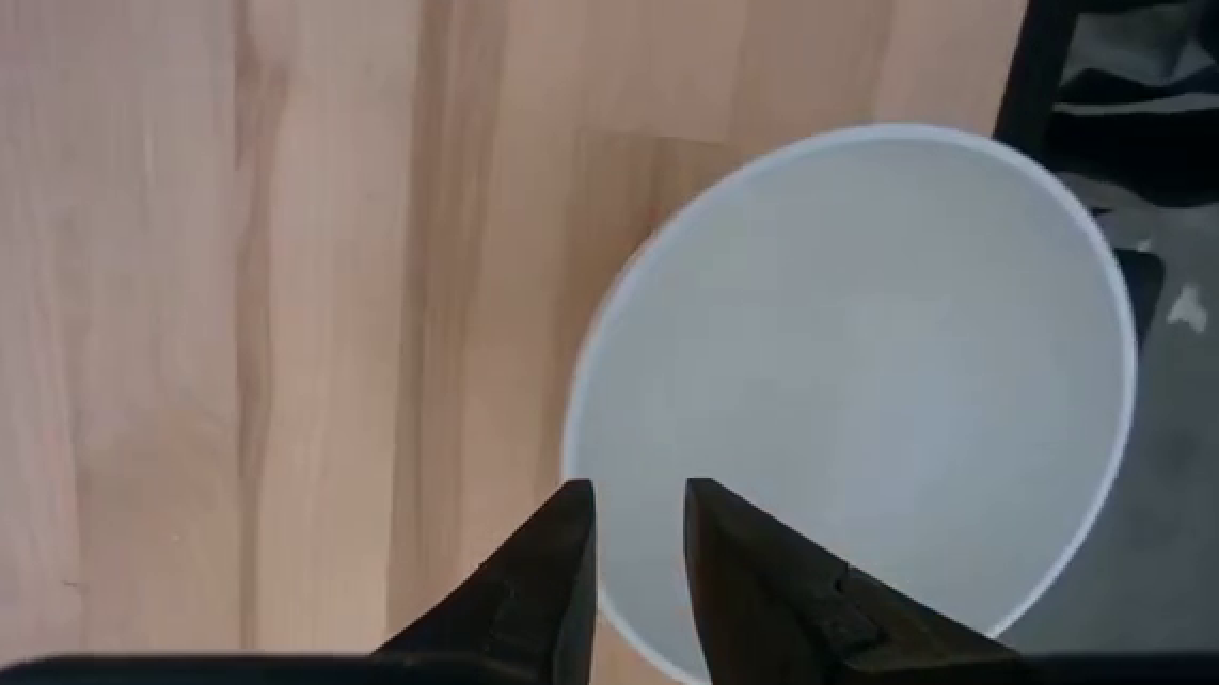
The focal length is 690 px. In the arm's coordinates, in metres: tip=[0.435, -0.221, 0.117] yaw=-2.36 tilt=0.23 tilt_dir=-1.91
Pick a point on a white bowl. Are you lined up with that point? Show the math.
White bowl: pixel (859, 351)
Spot straight below the gripper: (573, 417)
Gap right in the picture ~ 0.110 m
Gap up in the picture ~ 0.000 m
Picture right, in the arm's axes = (cos(yaw), sin(yaw)) = (cos(-2.36), sin(-2.36)) = (-0.710, -0.704)
Picture up, in the arm's axes = (-sin(yaw), cos(yaw)) = (0.704, -0.710)
Move = gap right * picture right + gap up * picture up = 0.110 * (-0.710, -0.704) + 0.000 * (0.704, -0.710) = (-0.078, -0.077) m
New position = tip + move = (0.435, -0.221) + (-0.078, -0.077) = (0.357, -0.298) m
Length of the move = sqrt((-0.078)**2 + (-0.077)**2) = 0.110 m
Lined up (within 0.02 m)? 0.110 >= 0.02, so no
